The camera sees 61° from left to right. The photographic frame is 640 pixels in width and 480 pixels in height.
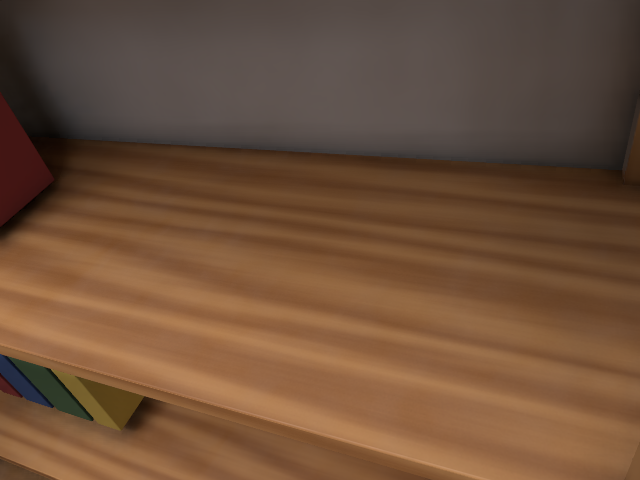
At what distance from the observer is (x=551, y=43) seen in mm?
473

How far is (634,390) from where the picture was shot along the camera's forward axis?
0.358 metres

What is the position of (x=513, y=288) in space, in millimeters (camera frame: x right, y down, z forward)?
(158, 40, 441)

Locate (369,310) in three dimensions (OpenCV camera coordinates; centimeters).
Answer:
(4.2, 5.9, 45.2)

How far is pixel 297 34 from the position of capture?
55.8cm

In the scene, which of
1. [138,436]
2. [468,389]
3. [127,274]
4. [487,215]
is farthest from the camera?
[138,436]

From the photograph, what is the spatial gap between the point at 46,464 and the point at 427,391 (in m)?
0.772

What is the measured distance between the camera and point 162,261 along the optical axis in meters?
0.552

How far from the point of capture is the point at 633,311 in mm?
403

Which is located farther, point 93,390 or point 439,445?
point 93,390

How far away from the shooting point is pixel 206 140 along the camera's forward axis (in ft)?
2.334

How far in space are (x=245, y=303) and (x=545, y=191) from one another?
12.05 inches

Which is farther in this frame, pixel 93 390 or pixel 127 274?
pixel 93 390

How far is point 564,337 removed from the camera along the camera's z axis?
1.304ft

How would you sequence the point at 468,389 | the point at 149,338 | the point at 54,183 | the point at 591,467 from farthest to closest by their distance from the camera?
the point at 54,183 → the point at 149,338 → the point at 468,389 → the point at 591,467

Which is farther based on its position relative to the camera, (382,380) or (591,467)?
(382,380)

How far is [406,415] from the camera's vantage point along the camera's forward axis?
14.76 inches

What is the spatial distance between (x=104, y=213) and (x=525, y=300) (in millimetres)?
476

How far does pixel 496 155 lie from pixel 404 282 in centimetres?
19.6

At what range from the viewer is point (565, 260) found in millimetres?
452

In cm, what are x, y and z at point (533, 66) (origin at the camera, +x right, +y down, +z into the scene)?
(19.5, -15.8, 49.2)

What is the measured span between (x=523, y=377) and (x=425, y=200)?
0.218 m

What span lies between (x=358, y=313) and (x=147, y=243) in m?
0.259
